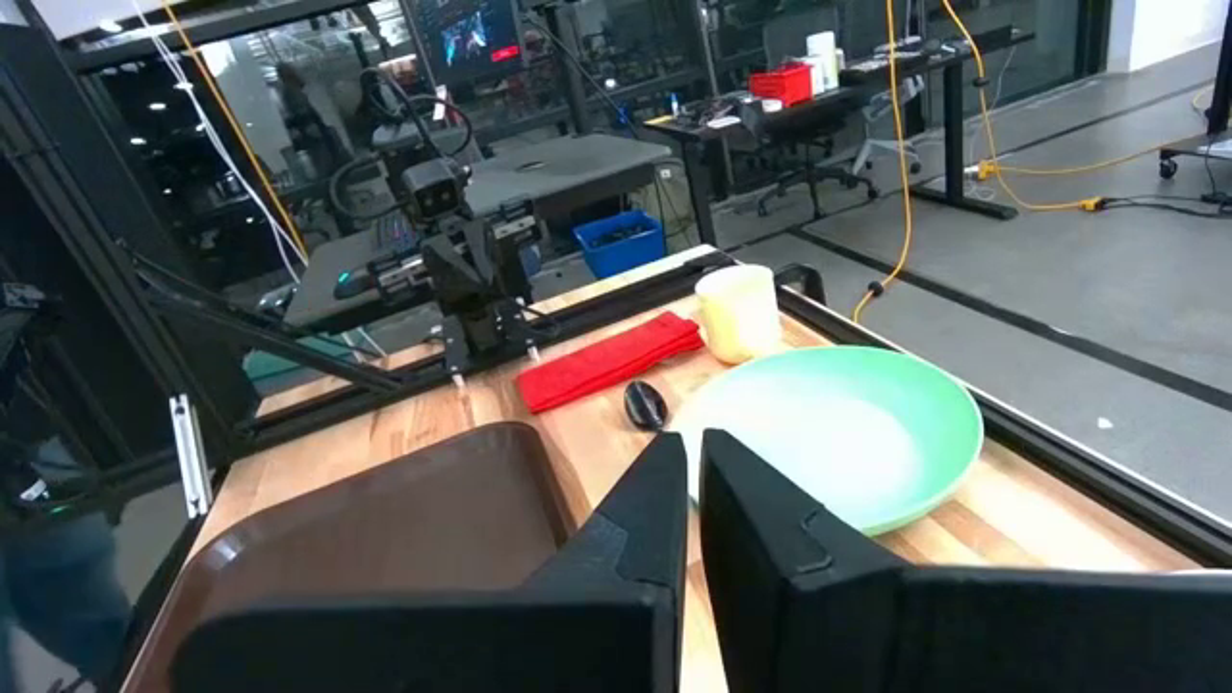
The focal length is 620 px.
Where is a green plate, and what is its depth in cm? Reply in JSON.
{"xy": [861, 422], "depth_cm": 55.4}
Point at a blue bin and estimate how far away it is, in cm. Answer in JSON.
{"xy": [630, 251], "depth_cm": 318.2}
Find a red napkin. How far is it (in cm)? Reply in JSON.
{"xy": [618, 357], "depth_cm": 74.9}
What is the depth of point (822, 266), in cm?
302.1
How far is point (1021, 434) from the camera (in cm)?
47.9
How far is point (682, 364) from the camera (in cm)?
73.2
